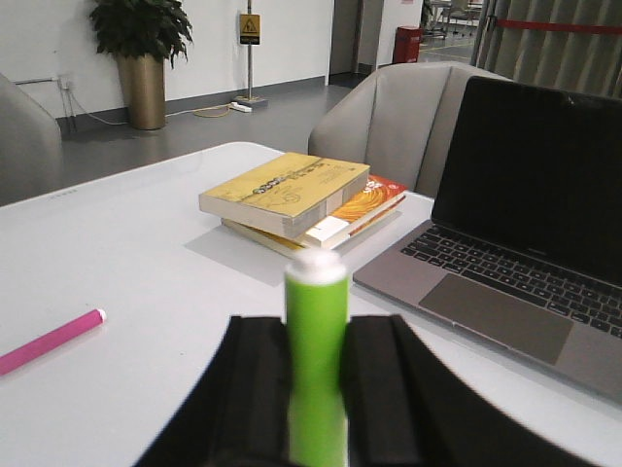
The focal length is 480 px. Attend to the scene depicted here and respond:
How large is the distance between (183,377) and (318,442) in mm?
325

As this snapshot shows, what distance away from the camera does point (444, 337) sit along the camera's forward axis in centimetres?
47.4

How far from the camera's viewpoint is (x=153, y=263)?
0.571 meters

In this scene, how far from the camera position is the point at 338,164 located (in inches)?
27.79

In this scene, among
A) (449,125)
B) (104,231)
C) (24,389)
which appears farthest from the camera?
(449,125)

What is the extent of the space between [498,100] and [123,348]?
0.512 metres

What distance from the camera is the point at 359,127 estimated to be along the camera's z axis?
1.093 metres

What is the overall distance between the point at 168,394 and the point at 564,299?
421 mm

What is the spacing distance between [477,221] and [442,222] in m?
0.048

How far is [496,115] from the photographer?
0.608 m

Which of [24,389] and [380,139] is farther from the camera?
[380,139]

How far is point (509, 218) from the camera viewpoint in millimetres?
624

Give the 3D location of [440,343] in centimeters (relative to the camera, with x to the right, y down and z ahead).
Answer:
(12.9, 11.8, 46.5)

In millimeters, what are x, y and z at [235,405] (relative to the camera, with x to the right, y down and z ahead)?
(-13, 32, 85)

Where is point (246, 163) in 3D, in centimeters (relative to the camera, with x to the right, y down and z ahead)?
(-11.4, -10.8, 88.9)

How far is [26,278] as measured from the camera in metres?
0.530

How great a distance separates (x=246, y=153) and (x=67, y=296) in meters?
0.506

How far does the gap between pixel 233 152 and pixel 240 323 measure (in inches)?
33.75

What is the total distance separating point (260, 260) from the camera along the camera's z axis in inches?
23.08

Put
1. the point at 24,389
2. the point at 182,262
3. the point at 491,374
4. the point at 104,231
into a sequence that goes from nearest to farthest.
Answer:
the point at 24,389
the point at 491,374
the point at 182,262
the point at 104,231

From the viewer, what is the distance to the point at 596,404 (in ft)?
1.337

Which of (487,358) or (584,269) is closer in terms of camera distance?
(487,358)

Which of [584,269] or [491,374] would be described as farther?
[584,269]
